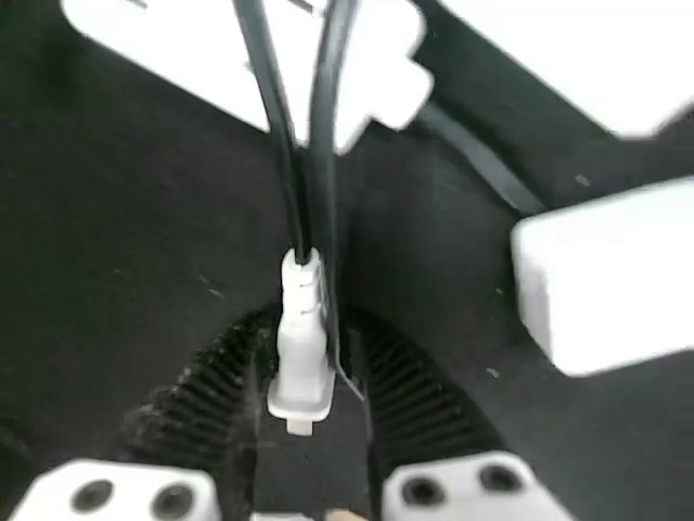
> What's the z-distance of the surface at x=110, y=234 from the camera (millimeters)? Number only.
123
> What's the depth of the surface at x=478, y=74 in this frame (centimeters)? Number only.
9.8
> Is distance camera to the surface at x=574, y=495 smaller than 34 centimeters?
yep
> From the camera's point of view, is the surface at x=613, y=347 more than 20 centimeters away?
nope
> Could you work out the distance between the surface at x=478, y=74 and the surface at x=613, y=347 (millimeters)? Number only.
61
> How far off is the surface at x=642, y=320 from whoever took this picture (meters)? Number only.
0.097
